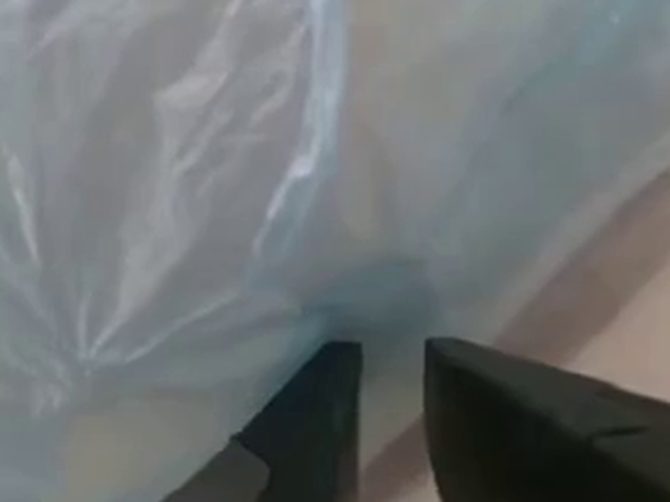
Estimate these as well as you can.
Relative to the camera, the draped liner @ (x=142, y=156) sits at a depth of 3.9 inches.
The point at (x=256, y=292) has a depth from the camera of 4.0 inches.
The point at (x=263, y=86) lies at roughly 3.8 inches from the camera.
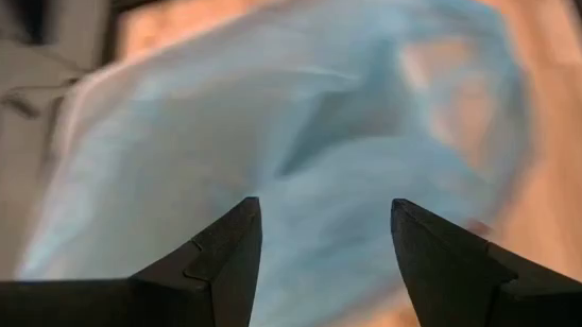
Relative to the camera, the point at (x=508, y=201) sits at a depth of 15.2 inches.
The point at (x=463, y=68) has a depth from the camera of 17.3 inches.
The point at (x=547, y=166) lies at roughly 15.1 inches from the camera.
